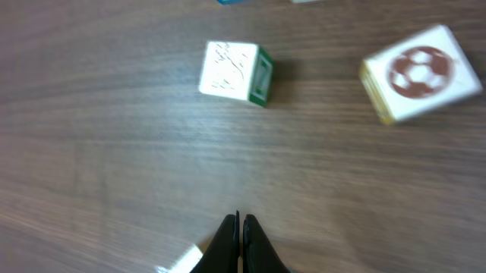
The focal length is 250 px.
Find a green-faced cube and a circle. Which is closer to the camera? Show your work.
Green-faced cube: at (238, 63), depth ≈ 12.9 cm
Circle: at (421, 69), depth ≈ 9.7 cm
Comparison: 9.7 < 12.9
Answer: circle
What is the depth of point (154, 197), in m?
0.189
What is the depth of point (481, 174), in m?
0.112
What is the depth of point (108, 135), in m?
0.210
